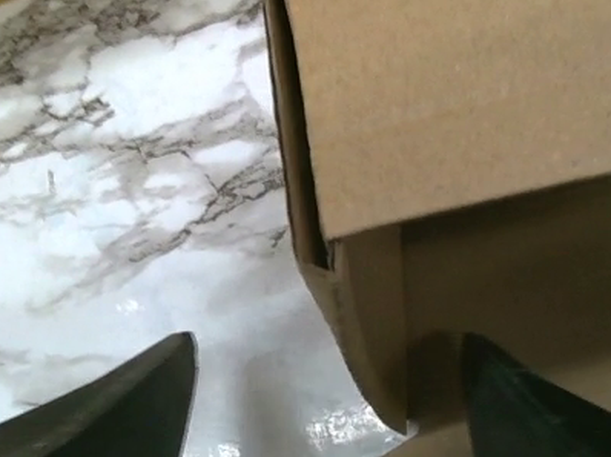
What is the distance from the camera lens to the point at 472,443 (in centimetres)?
14.0

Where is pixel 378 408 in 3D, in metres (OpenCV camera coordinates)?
(0.015, 0.036, 0.118)

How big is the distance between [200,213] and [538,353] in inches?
4.34

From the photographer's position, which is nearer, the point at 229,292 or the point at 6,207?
the point at 229,292

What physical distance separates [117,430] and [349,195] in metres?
0.064

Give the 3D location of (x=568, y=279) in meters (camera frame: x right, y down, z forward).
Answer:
(0.073, 0.014, 0.161)

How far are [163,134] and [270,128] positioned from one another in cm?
3.8

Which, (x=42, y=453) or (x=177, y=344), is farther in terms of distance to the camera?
(x=177, y=344)

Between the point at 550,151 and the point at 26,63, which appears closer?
the point at 550,151

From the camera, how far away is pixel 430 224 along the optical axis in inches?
6.93

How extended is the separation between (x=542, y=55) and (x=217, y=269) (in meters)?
0.133

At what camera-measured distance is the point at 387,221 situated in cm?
6.5

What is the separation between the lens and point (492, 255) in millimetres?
169

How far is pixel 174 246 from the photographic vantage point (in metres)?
0.193

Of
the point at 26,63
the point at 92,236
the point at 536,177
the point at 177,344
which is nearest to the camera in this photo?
the point at 536,177

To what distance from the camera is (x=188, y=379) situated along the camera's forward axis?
0.475 feet

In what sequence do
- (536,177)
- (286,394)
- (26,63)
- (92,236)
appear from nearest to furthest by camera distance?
1. (536,177)
2. (286,394)
3. (92,236)
4. (26,63)

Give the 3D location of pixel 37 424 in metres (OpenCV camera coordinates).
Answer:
(-0.040, 0.030, 0.092)

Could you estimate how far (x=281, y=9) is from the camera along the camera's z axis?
0.283ft

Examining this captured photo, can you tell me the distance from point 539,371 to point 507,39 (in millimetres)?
109

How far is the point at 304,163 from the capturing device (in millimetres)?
74

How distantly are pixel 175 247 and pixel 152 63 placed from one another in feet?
0.237

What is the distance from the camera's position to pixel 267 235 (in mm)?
187
